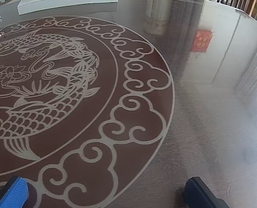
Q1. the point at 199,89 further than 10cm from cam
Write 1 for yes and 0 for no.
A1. 1

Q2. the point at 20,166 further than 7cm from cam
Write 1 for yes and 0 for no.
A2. 1

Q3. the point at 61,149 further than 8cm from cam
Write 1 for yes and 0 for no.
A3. 1

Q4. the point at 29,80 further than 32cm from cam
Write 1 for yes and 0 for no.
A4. 0

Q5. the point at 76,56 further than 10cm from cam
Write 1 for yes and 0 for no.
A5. 1

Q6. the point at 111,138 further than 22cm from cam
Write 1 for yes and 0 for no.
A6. 0

